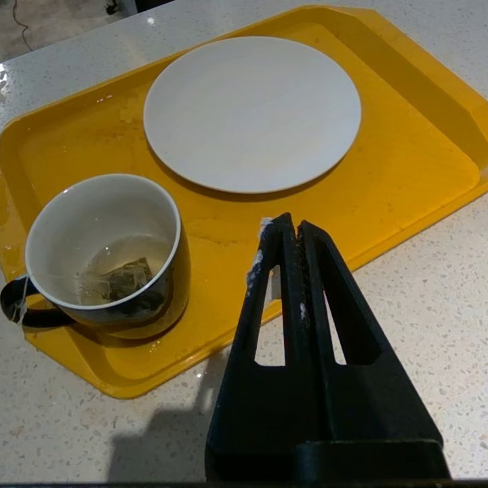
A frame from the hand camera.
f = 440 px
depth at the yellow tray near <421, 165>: 40 centimeters
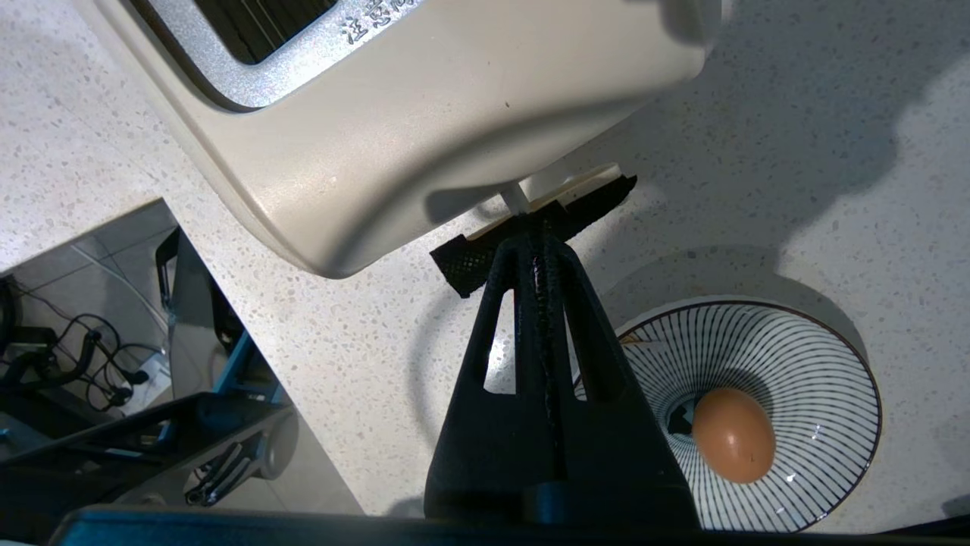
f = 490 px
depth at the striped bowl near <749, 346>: 29 centimeters
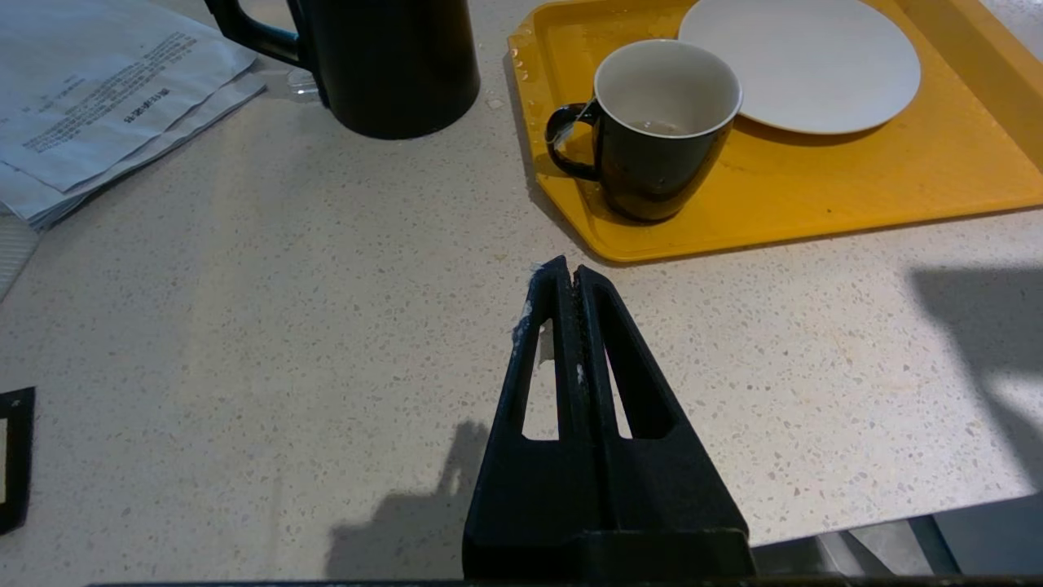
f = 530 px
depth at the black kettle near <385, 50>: 38 centimeters
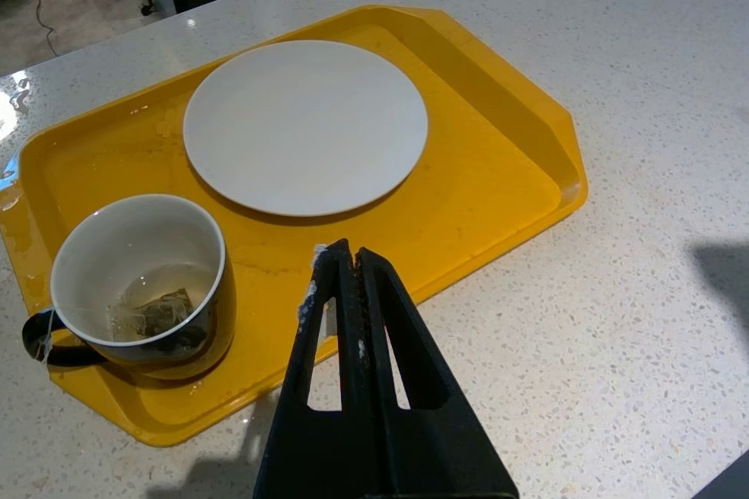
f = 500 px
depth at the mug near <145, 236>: 29 centimeters
